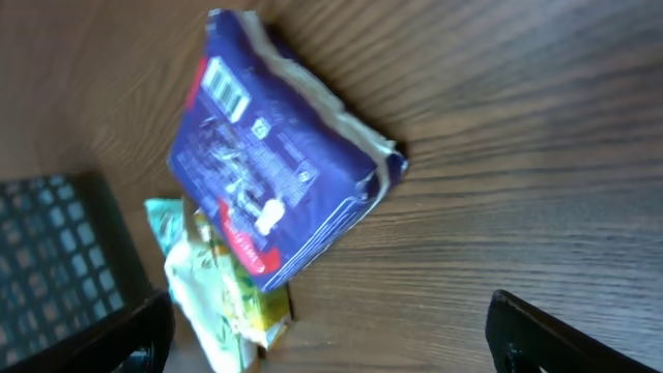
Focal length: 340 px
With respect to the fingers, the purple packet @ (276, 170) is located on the left.
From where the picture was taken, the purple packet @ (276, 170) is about 17.6 cm away.
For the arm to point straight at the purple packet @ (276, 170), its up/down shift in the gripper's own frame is 0.5 cm up.
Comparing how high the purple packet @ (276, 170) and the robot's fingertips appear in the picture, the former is higher.
